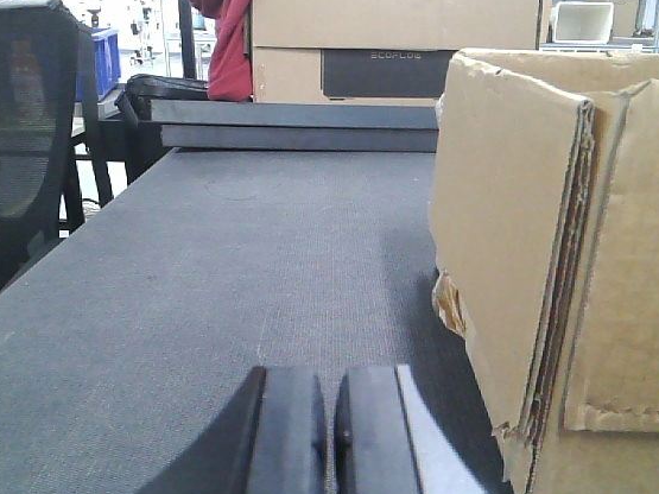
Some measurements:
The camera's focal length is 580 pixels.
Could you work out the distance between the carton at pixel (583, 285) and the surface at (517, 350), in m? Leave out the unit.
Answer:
0.056
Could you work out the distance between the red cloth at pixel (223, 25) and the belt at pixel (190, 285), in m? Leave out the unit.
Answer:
0.598
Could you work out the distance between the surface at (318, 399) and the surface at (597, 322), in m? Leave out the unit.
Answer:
0.178
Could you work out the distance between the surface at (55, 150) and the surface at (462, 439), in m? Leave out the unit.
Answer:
1.044
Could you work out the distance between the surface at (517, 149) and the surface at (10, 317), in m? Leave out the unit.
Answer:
0.405
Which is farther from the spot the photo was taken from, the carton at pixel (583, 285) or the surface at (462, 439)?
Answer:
surface at (462, 439)
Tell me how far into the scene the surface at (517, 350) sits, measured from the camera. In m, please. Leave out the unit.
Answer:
0.276
